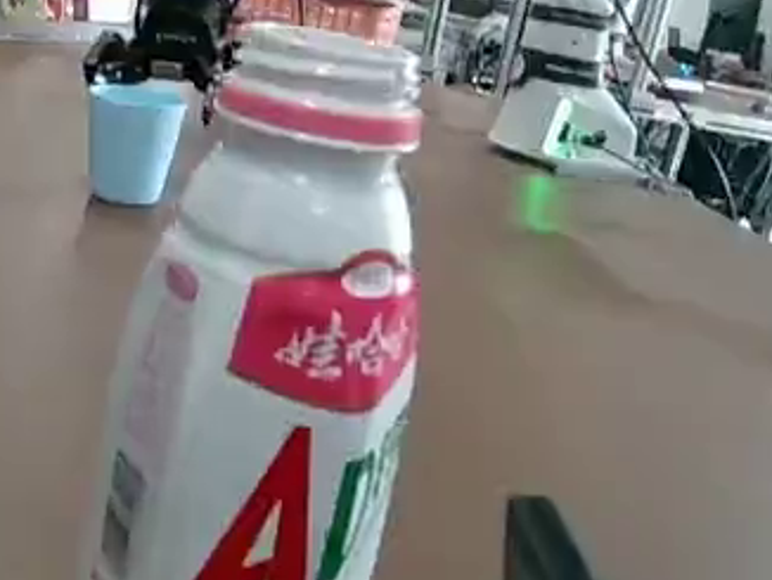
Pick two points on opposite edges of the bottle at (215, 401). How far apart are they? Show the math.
True size ≈ 6.1 cm
Endpoints: (113, 385), (403, 432)
Size in pixels = √((403 - 113)² + (432 - 385)²) = 294 px
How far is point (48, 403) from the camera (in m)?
0.411
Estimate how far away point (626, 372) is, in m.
0.576
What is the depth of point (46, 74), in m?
1.209
